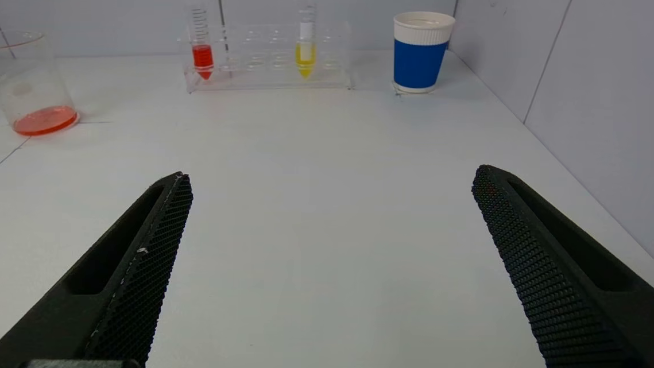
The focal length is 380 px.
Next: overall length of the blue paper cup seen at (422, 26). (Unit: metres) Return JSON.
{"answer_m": 0.108}

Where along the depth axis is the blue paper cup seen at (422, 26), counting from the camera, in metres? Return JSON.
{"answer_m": 0.454}

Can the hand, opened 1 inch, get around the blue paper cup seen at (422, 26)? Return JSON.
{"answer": false}

